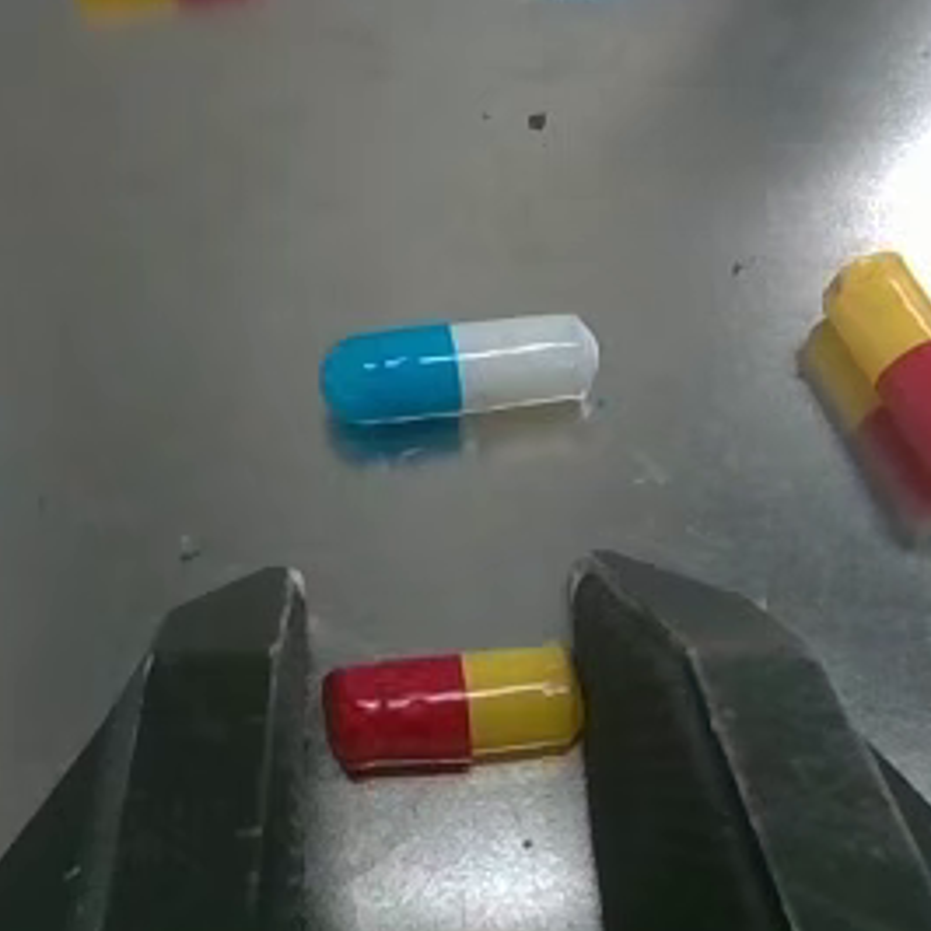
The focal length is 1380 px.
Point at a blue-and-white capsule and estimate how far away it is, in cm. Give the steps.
Position in the image: (432, 372)
Edge pixels: (322, 385), (597, 351)
Apparent size = sqrt((597 - 322)^2 + (385 - 351)^2) = 277 px
True size: about 2.2 cm
Distance = focal length * true size / apparent size = 1380 * 2.2 / 277 = 11.0 cm
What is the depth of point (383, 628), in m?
0.102
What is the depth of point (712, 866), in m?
0.068
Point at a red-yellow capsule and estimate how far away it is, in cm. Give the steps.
Position in the image: (495, 705)
Edge pixels: (328, 724), (579, 698)
Apparent size = sqrt((579 - 328)^2 + (724 - 698)^2) = 252 px
True size: about 1.8 cm
Distance = focal length * true size / apparent size = 1380 * 1.8 / 252 = 9.9 cm
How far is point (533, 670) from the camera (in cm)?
9.9
